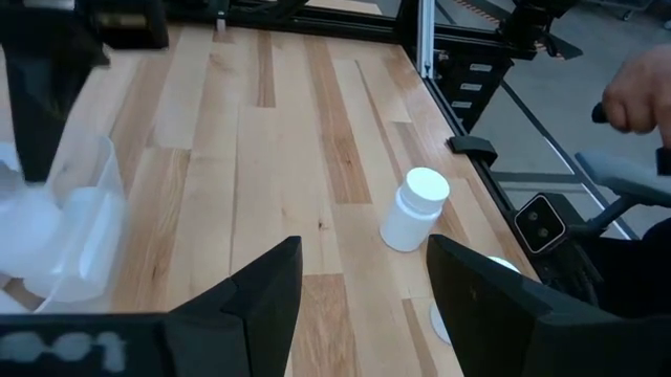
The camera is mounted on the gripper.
- Depth estimate for pixel (x=181, y=23), please.
- Maybe 20.4 inches.
- Depth estimate for pixel (x=165, y=41), please.
- Maybe 7.7 inches.
- Depth estimate for pixel (x=165, y=154), please.
- Maybe 13.0 inches.
- Depth estimate for pixel (x=588, y=28), please.
- Maybe 154.9 inches.
- Depth estimate for pixel (x=345, y=117), please.
- Maybe 16.9 inches.
- Depth estimate for pixel (x=403, y=193), please.
- Maybe 10.6 inches.
